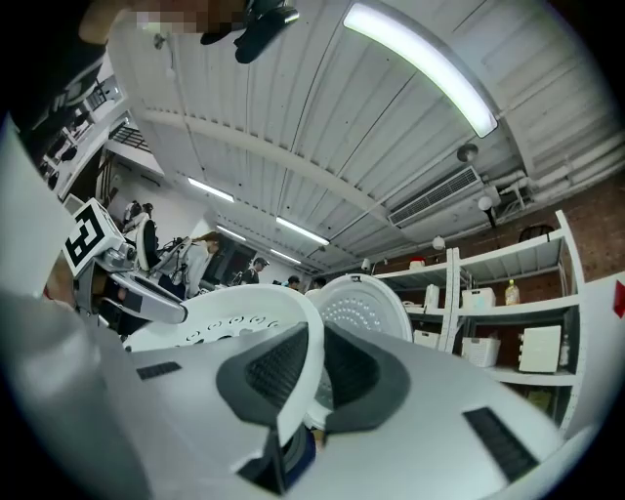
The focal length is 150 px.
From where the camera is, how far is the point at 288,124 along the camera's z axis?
142.3 cm

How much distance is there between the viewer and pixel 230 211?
4081mm

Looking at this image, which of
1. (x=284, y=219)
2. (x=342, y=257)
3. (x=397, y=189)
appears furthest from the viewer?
(x=342, y=257)

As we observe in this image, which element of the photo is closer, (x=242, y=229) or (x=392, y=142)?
(x=392, y=142)

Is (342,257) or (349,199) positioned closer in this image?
(349,199)

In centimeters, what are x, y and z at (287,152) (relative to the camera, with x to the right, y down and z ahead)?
(-38.3, -132.4, 176.5)

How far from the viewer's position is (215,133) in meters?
1.52

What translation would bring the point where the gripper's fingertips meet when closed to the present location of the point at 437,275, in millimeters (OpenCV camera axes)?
(1260, 206, 1149)

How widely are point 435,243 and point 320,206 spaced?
6.409 feet

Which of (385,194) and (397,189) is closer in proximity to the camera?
(397,189)

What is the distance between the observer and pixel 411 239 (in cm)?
205.4

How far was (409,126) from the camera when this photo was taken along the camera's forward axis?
102.2cm

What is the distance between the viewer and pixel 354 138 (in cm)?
136.4

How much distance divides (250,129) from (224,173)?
1.46 meters

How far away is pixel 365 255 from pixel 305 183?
2.48 meters

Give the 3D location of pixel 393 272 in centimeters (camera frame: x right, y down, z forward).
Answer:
(96.3, 27.8, 171.5)

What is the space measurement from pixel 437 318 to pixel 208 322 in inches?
72.61

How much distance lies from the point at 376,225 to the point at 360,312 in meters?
2.65

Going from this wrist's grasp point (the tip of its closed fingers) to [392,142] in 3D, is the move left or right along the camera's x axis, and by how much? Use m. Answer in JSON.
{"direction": "right", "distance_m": 0.806}

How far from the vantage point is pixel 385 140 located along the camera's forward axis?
125.6 cm

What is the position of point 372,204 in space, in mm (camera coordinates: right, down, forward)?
(843, -689, 2070)

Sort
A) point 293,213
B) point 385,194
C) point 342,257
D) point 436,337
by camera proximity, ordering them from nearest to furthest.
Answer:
point 436,337 → point 385,194 → point 293,213 → point 342,257

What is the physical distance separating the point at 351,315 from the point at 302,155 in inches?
83.53

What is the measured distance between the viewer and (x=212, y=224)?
4.57 m

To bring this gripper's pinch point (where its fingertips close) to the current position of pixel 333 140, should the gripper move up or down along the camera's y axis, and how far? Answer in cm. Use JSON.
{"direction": "up", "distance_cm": 133.6}

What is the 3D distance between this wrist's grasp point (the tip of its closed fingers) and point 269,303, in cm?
8.0

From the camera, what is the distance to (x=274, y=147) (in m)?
1.72
